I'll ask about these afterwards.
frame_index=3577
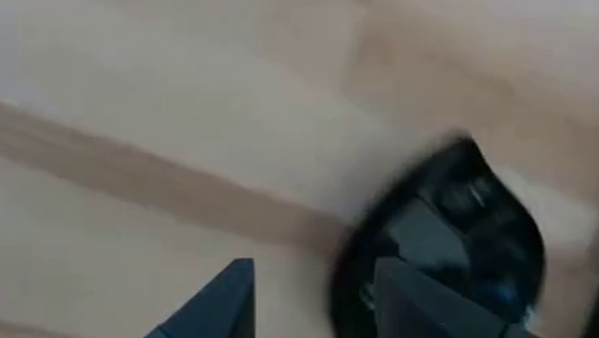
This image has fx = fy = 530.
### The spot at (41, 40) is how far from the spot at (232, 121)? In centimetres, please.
7.3

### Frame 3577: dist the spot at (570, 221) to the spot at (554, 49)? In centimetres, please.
7.5

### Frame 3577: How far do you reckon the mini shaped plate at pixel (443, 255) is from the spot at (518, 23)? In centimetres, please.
10.4

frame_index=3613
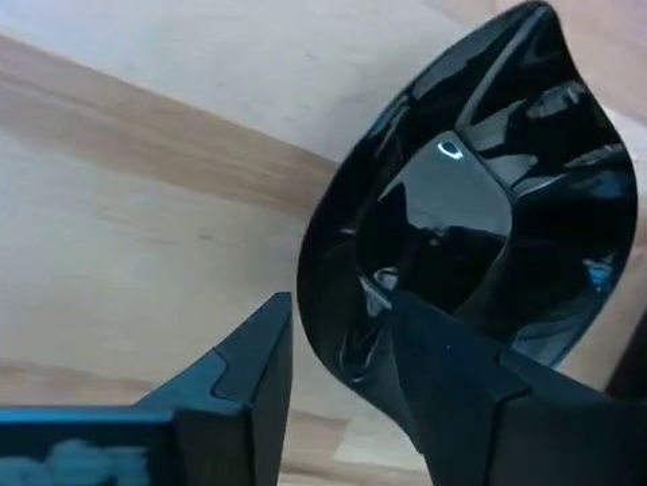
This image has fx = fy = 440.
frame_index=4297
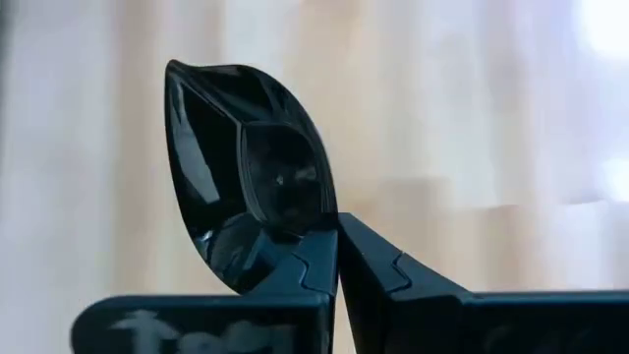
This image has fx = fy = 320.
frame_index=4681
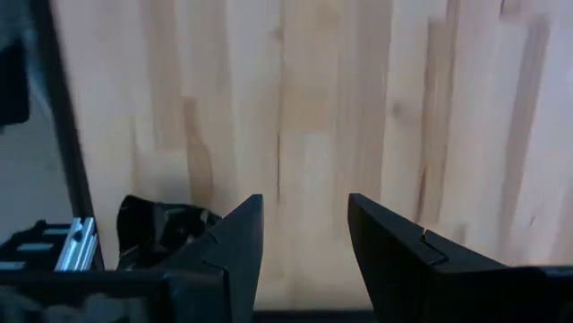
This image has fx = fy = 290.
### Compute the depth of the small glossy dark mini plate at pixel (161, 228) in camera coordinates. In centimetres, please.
26.1

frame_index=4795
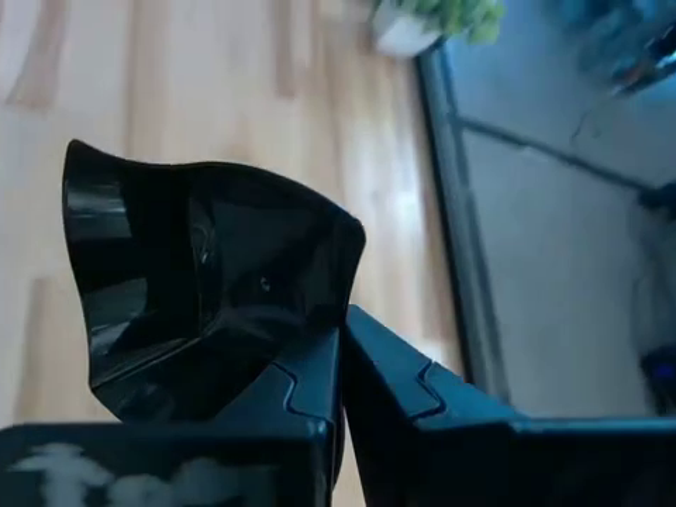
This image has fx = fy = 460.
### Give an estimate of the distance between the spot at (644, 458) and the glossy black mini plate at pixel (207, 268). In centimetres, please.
12.6

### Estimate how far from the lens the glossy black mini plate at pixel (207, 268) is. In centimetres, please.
14.4

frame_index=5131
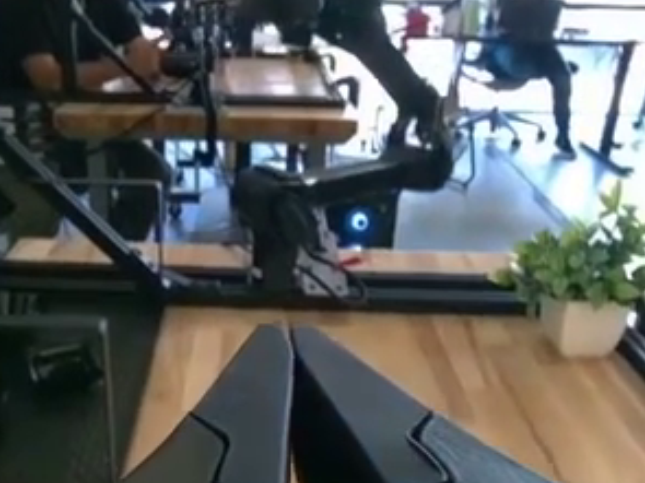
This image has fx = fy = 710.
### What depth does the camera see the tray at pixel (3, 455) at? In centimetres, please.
54.8

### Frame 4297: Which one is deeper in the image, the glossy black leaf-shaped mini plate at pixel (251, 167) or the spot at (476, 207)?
spot at (476, 207)

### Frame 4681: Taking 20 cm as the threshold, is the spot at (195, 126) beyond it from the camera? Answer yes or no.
yes

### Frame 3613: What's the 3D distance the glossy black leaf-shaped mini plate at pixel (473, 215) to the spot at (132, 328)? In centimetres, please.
9.2

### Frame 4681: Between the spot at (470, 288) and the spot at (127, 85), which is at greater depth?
spot at (127, 85)

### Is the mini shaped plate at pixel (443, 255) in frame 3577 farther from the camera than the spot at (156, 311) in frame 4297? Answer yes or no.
yes

